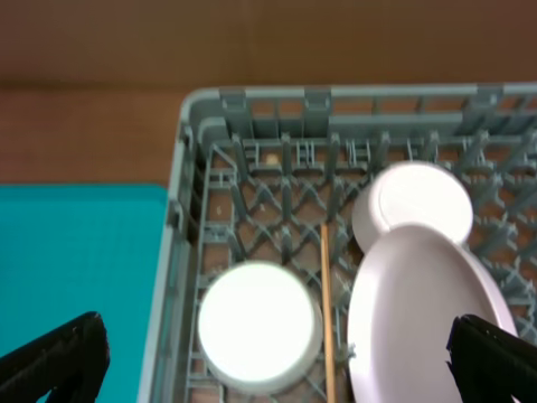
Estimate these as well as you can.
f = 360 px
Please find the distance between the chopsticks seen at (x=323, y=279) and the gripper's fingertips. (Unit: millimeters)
From the end effector fingertips to the chopsticks seen at (x=323, y=279) it is 304 millimeters.
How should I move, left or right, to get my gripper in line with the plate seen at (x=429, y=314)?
In the photo, the plate seen at (x=429, y=314) is found to the right of the gripper.
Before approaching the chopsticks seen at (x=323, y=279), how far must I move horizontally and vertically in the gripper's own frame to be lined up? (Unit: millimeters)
The sideways and vertical offset from the gripper's axis to the chopsticks seen at (x=323, y=279) is 47 millimeters right and 169 millimeters down.
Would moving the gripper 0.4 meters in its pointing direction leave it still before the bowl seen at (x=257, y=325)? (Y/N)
N.
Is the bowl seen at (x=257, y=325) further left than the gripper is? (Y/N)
Y.
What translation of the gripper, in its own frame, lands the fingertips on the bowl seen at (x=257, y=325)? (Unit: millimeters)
The hand-frame displacement from the fingertips to the bowl seen at (x=257, y=325) is 18 millimeters left, 149 millimeters down and 160 millimeters forward.
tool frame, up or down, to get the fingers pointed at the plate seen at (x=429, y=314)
In the gripper's frame, the vertical direction toward the plate seen at (x=429, y=314) is down.
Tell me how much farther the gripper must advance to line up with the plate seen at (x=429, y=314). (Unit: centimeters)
Measured along the approach axis, the fingertips are short of the plate seen at (x=429, y=314) by 15.1 centimeters.
